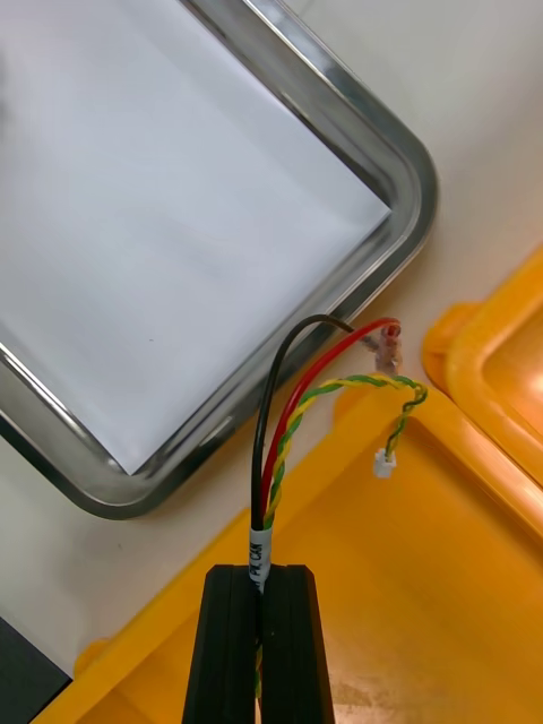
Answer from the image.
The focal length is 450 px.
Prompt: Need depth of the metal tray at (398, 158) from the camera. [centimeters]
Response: The depth is 20.6 centimeters.

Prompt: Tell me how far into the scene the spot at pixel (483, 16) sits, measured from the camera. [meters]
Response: I'd estimate 0.223 meters.

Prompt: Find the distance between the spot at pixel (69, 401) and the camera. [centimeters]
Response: About 26.9 centimeters from the camera.

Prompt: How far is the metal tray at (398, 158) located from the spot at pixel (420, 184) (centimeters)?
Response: Close to 1.6 centimeters.

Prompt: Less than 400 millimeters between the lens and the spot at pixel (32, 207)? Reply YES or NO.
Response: YES.

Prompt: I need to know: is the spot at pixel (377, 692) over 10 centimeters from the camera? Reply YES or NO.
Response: YES.

